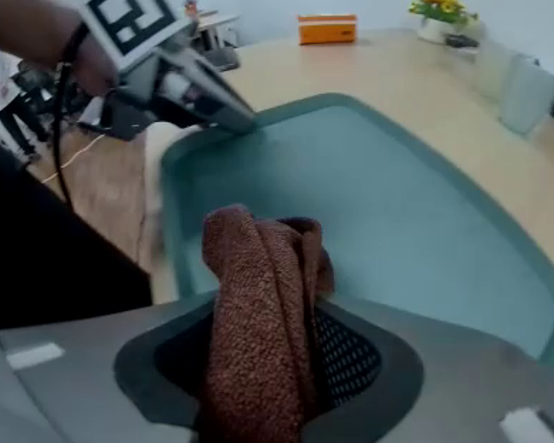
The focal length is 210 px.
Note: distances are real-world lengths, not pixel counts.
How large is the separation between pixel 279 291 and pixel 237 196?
0.112 meters

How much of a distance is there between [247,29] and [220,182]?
2.780 m

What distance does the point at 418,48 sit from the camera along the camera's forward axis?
397 mm

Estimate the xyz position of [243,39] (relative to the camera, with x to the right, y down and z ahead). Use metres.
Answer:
(-0.435, -2.332, 2.120)

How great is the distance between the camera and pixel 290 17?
116.0 centimetres

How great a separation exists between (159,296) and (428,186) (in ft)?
0.774

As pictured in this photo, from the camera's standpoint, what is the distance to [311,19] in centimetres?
37.0

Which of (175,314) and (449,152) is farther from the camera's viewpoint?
(449,152)

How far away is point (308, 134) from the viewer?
0.218 meters

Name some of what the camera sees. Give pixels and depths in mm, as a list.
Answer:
- nubbly brown cloth (246, 252): 96 mm

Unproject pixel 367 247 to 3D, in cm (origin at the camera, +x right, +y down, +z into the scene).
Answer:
(6.4, 2.0, 14.7)

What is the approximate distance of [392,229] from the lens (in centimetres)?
15.1

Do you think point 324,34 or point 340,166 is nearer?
point 340,166

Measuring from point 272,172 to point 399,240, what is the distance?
0.400 ft

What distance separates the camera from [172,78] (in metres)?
0.139

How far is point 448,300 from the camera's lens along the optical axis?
0.389 feet

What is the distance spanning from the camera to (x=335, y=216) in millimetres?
163

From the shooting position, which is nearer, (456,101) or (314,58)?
(456,101)
